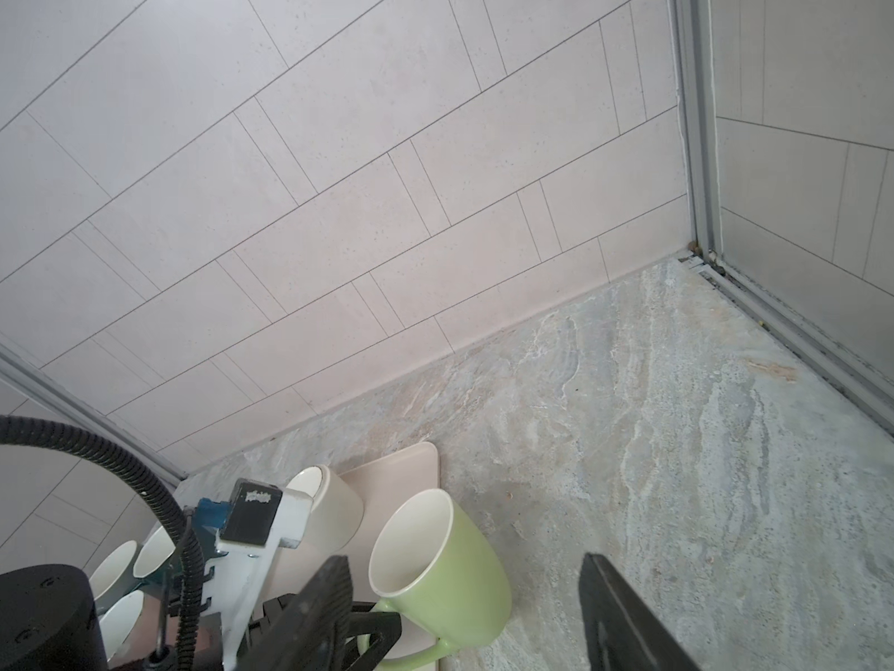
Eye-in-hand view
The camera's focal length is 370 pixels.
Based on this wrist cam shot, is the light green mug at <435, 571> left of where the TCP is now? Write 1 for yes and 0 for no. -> 1
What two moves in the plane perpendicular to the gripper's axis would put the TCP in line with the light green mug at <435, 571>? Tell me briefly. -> You'd move 1.5 centimeters to the left and 14.7 centimeters down.
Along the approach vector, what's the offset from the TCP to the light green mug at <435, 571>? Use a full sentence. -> The along-axis distance from the fingertips to the light green mug at <435, 571> works out to 10.8 centimeters.
